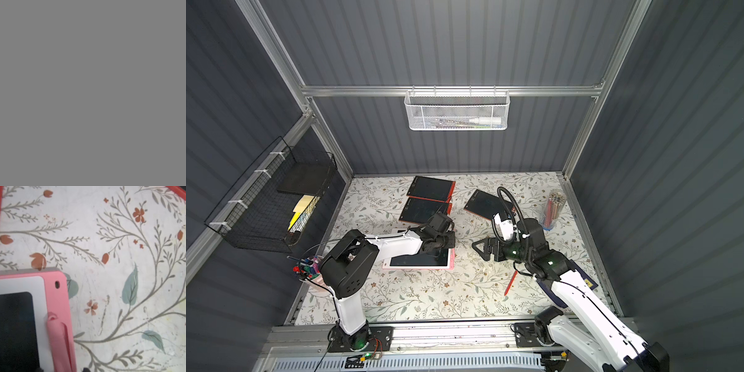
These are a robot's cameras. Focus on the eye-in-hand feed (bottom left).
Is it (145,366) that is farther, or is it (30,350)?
(145,366)

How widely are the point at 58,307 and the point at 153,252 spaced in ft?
0.316

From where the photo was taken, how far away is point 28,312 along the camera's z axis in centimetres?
9.3

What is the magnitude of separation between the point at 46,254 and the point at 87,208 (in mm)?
48

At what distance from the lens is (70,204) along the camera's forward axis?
119mm

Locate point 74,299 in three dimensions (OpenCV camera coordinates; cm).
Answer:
(-1.4, 1.4, 11.2)

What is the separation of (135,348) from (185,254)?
95mm

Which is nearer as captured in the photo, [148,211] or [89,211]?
[89,211]

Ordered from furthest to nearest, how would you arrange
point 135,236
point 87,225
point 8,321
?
point 135,236
point 87,225
point 8,321

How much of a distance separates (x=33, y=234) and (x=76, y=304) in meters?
0.054

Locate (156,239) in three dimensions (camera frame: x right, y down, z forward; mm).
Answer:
(53, -32, 155)

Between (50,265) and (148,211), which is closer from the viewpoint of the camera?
(50,265)

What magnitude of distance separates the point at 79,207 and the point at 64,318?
0.253 ft

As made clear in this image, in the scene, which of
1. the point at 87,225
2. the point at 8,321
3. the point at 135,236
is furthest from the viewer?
the point at 135,236

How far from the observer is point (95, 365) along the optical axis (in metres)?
0.114

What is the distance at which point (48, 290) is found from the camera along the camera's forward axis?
10.1 cm

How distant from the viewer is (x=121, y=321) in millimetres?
128

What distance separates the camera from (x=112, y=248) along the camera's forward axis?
0.132 m

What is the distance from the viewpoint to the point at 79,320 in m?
0.112

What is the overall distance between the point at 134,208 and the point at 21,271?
10.7 centimetres

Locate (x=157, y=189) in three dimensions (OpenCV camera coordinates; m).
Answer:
(0.055, -0.075, 0.162)

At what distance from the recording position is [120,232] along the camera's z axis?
0.137 meters

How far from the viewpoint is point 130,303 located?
13.4cm
